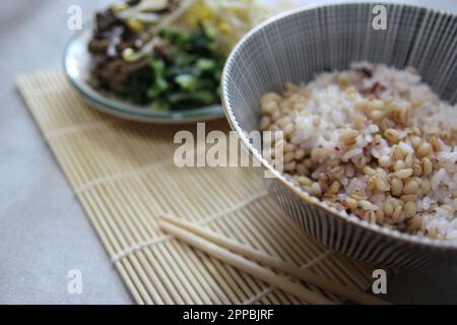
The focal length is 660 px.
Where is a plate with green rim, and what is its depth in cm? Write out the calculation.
Position in the image: (114, 104)
Endpoints: (65, 61), (219, 118)
Size in the image = sqrt((219 - 65)**2 + (118 - 61)**2) = 164 px
Physical size ~ 11.6 cm
Depth = focal length * physical size / size in the image = 660 * 11.6 / 164 = 46.7 cm
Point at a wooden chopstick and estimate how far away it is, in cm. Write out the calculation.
Position in the image: (276, 262)
Endpoints: (162, 215), (386, 303)
Size in the image = sqrt((386 - 162)**2 + (303 - 215)**2) = 241 px
Physical size ~ 13.8 cm
Depth = focal length * physical size / size in the image = 660 * 13.8 / 241 = 37.8 cm
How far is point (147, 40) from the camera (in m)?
0.496
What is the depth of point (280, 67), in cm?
42.4
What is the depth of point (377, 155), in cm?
37.0
